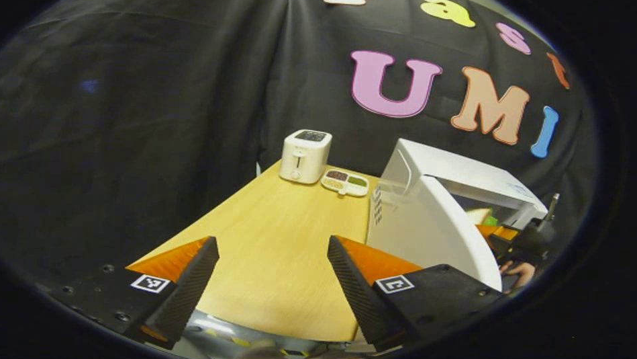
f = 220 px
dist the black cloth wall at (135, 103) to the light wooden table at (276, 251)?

52.9 cm

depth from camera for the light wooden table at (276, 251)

40.9 cm

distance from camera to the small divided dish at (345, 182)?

73.5 cm

